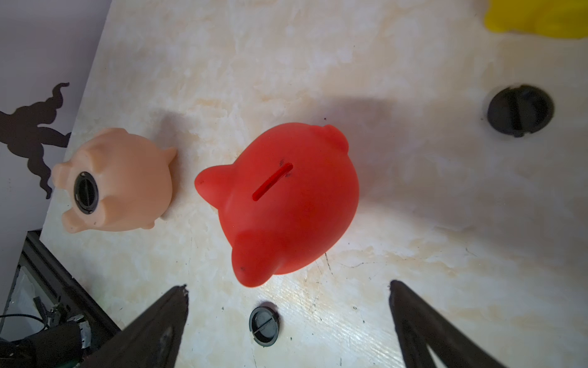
Question: Which of these two is further from the camera: the spot at pixel 178,179, the spot at pixel 383,86?
Answer: spot at pixel 178,179

Question: At what distance from the camera does the spot at pixel 482,73 appear (inches)? Digits only.
Answer: 7.2

Question: How far would I have to move to get from the spot at pixel 383,86 to the spot at pixel 459,323 in a straight line (inches)? Digits only.
Answer: 8.0

Question: How far away from the viewer does the spot at pixel 69,301 sit (inches)? Digits only.
Answer: 13.7

Question: Find the depth of the spot at pixel 459,323. (Unit: inches) Digits only.
Answer: 6.8

Question: the spot at pixel 163,117 vs the spot at pixel 396,345, which is further away
Answer: spot at pixel 163,117

